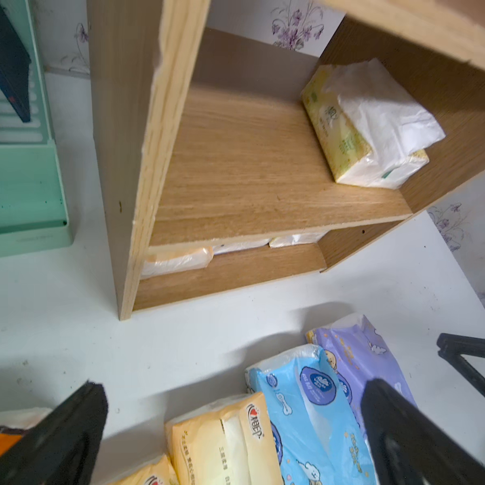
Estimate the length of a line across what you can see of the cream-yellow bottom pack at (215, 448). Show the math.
Actual size ≈ 9.6 cm
Opposite edges: (171, 457), (273, 437)
Size in the image = √((273 - 171)² + (457 - 437)²) = 104 px
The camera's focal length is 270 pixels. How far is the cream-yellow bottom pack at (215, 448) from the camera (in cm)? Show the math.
Depth = focal length · actual size / size in the image = 270 · 9.6 / 104 = 24.9 cm
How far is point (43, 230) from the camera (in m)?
0.280
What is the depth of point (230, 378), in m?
0.328
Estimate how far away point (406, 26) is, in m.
0.092
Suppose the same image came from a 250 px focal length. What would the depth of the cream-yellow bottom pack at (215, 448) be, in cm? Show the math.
Depth = focal length · actual size / size in the image = 250 · 9.6 / 104 = 23.1 cm
